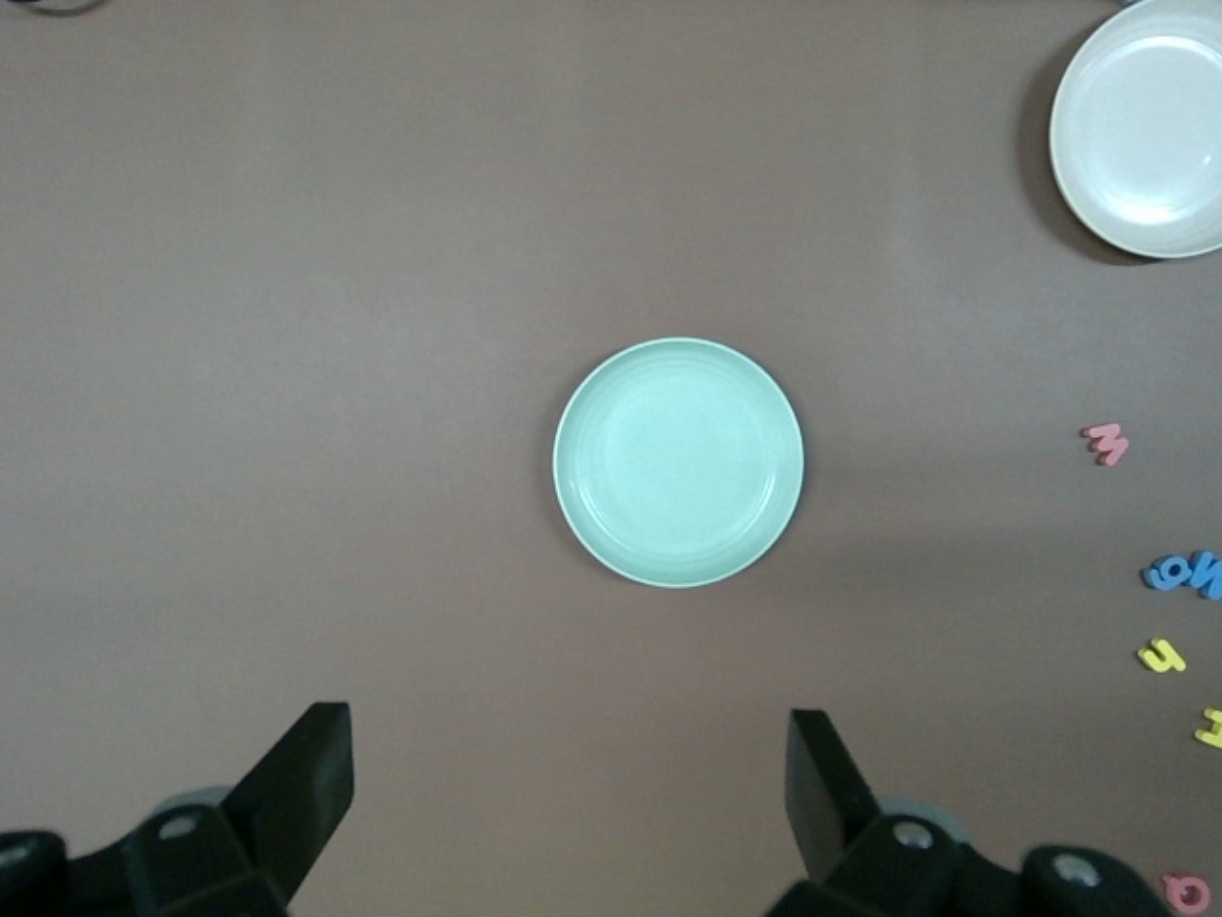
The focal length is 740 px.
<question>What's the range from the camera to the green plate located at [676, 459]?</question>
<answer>Roughly 61.0 centimetres.</answer>
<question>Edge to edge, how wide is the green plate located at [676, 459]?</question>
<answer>Roughly 19.8 centimetres.</answer>
